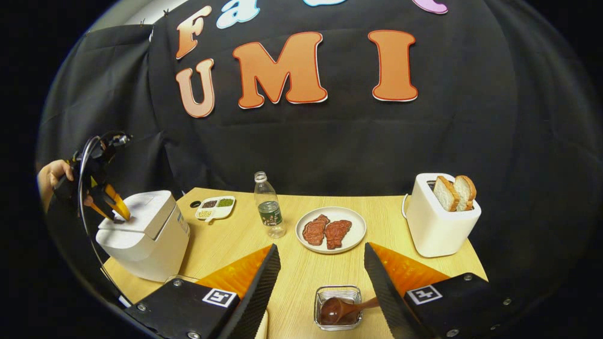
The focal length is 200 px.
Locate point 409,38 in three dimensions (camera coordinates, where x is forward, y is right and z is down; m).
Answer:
(0.434, 0.360, -0.509)

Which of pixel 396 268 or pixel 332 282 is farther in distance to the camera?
pixel 332 282

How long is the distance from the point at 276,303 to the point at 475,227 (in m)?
0.861

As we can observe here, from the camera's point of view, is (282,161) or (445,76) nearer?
(445,76)

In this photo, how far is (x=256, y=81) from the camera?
0.653 m

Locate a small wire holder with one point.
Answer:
[338,307]

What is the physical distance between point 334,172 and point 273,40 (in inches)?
24.82

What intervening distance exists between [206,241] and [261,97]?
61.4 cm

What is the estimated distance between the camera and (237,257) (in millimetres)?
467

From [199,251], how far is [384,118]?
0.789 metres

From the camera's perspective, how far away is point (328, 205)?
0.673m

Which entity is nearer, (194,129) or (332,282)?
(332,282)

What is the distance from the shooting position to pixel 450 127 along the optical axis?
1.769 feet

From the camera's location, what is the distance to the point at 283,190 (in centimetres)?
87.8

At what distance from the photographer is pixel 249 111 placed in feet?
2.379

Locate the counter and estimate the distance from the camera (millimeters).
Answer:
(293, 254), 463 millimeters

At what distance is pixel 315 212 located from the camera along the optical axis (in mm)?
599

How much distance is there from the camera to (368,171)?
2.345 feet

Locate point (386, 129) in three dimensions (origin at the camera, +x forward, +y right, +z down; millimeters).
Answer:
(621, 298, -159)
